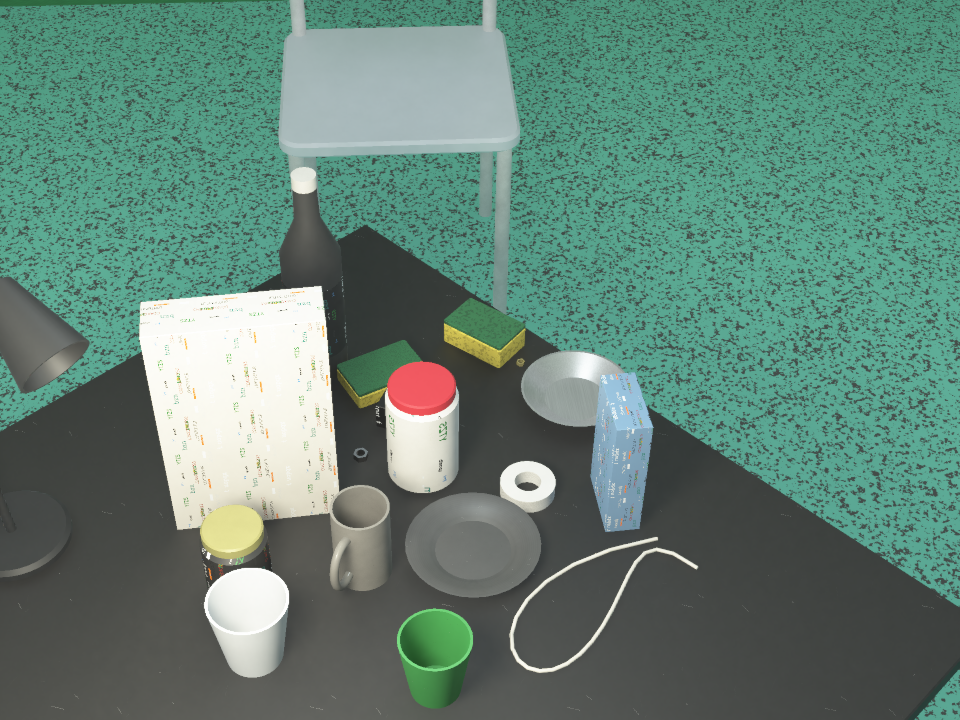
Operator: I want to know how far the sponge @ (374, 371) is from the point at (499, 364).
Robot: 17 cm
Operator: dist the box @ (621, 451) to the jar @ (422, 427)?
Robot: 23 cm
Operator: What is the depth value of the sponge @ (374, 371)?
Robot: 181 cm
